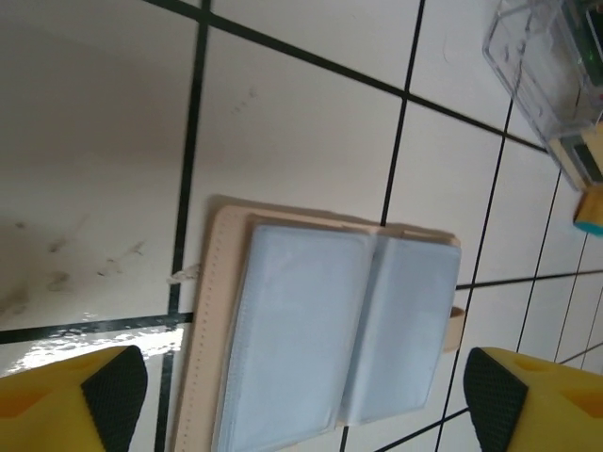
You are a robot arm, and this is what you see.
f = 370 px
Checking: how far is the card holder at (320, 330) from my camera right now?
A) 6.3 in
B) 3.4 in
A
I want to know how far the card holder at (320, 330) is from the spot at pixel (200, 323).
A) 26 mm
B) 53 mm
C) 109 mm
B
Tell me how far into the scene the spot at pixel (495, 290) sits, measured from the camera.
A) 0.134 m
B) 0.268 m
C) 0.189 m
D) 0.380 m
B
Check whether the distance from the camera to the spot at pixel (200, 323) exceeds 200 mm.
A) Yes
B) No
B
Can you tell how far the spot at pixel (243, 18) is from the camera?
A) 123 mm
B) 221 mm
A
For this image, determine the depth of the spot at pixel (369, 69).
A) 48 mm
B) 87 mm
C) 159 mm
C
